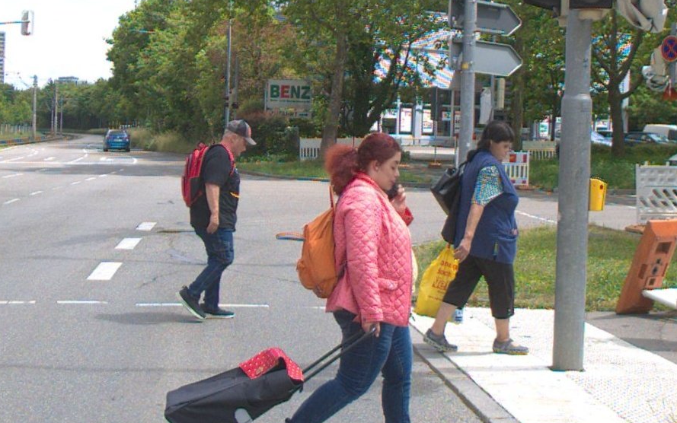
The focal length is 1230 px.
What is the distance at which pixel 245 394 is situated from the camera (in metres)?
5.19

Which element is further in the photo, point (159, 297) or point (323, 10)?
point (323, 10)

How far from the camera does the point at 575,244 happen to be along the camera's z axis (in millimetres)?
16134

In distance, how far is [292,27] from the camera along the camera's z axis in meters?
53.9

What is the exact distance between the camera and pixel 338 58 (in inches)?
1840

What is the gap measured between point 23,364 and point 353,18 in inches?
1550

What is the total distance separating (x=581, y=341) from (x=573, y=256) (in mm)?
5699

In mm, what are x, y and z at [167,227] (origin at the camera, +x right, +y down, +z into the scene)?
(-2659, 242, 18963)

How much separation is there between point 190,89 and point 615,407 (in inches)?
2324

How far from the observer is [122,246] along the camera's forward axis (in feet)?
51.7

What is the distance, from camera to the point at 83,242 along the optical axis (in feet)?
52.8

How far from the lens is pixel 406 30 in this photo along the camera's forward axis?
1725 inches

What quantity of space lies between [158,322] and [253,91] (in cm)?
5037

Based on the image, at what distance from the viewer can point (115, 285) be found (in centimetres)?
1191

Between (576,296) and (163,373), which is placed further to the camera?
(576,296)

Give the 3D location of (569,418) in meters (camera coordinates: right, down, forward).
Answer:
(1.22, 1.04, 6.73)

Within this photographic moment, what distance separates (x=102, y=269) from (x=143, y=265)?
543 millimetres

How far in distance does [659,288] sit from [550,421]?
15.3 feet

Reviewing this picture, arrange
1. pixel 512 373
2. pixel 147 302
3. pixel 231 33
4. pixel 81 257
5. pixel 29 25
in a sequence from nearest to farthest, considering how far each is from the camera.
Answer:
pixel 512 373, pixel 147 302, pixel 81 257, pixel 29 25, pixel 231 33

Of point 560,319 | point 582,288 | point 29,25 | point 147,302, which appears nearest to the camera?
point 560,319

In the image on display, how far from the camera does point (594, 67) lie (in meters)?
55.6

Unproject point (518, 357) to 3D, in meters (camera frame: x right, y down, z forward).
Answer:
(1.21, 0.94, 8.54)

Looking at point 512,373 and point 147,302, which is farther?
point 147,302
